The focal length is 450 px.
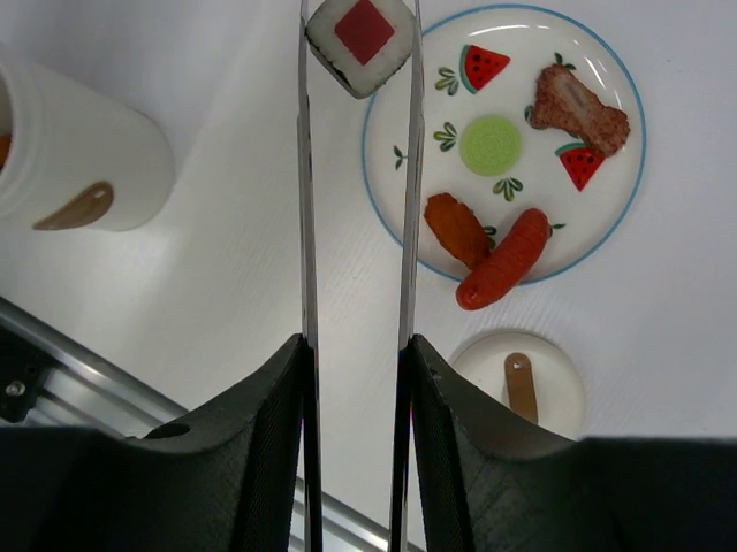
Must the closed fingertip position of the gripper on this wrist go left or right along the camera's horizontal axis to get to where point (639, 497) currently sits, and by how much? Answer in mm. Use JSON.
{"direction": "right", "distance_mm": 23}

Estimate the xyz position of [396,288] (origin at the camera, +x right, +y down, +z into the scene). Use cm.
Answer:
(2.3, 0.7, 36.6)

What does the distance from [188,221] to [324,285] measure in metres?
0.128

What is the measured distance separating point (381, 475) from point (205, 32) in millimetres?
395

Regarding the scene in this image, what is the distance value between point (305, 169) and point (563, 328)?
0.790ft

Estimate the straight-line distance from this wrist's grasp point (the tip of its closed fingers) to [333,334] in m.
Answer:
0.228

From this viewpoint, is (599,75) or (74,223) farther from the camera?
(599,75)

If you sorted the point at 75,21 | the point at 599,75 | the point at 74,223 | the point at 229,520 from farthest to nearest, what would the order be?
the point at 75,21
the point at 599,75
the point at 74,223
the point at 229,520

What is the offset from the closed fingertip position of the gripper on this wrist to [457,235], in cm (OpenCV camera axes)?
(7.0, -5.3, 18.7)

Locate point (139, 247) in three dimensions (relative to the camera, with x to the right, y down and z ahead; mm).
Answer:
(-196, -28, 385)

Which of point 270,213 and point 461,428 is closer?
point 461,428

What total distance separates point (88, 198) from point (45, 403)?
227 millimetres

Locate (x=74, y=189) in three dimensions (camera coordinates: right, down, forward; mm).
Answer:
(-183, -56, 277)

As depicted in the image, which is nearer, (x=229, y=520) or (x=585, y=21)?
(x=229, y=520)

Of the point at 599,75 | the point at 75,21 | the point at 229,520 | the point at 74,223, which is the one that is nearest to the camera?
the point at 229,520

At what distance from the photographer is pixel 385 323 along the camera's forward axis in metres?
0.369

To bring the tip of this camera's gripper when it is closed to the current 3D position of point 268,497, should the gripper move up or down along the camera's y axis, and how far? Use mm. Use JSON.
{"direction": "down", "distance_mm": 21}

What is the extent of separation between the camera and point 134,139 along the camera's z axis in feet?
1.065

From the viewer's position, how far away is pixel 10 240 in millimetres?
397

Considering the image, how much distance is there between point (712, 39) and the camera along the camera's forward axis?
326mm

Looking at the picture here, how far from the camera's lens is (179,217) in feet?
1.245

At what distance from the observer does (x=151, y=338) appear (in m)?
0.391

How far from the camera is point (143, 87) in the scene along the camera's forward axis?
37.3cm

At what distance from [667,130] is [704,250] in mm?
95

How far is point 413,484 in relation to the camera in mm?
378

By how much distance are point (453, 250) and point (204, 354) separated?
0.746ft

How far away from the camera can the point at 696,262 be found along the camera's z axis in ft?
1.119
